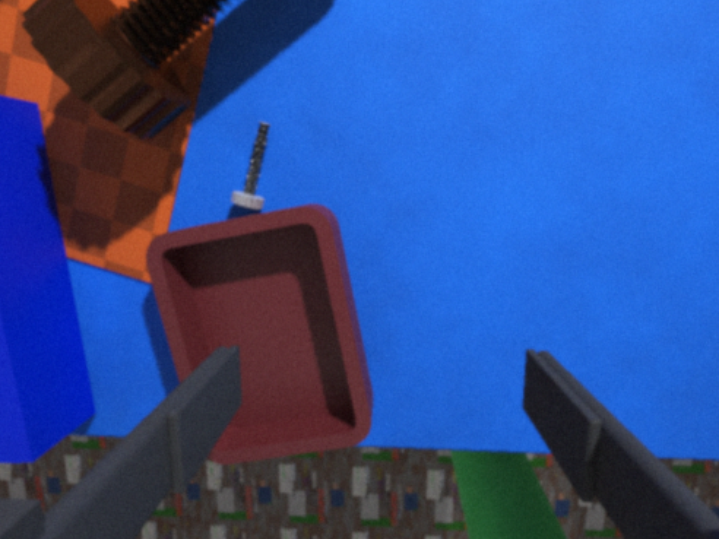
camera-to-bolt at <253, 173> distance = 6.9 inches
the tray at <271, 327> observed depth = 7.6 inches
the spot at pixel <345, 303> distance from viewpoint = 6.6 inches
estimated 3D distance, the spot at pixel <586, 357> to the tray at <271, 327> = 5.1 inches
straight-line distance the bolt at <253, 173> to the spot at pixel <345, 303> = 2.3 inches
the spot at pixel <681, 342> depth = 7.3 inches
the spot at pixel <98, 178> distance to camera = 7.4 inches
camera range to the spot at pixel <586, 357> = 7.4 inches
